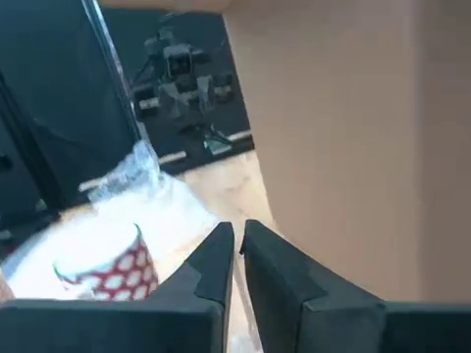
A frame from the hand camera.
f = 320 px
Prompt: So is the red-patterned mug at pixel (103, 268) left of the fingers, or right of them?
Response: left

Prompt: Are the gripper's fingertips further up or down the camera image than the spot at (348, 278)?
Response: up

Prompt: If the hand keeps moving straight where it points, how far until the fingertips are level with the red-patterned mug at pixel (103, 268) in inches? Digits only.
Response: 5.3

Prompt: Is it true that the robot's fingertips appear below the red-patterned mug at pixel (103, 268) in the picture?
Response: no

